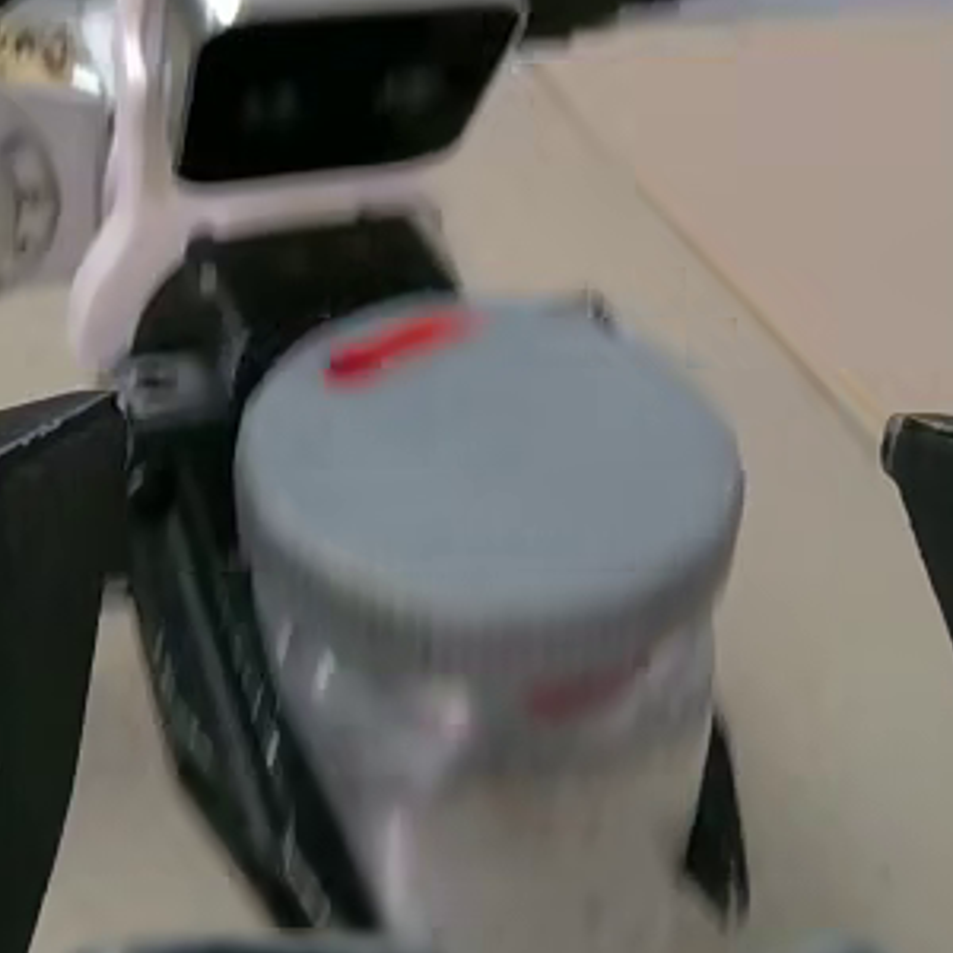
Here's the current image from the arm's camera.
[request] Can I get the width of the grey ribbed lid, in centimetres? A rough figure will do. Say it as you would aloud.
[reply] Five centimetres.
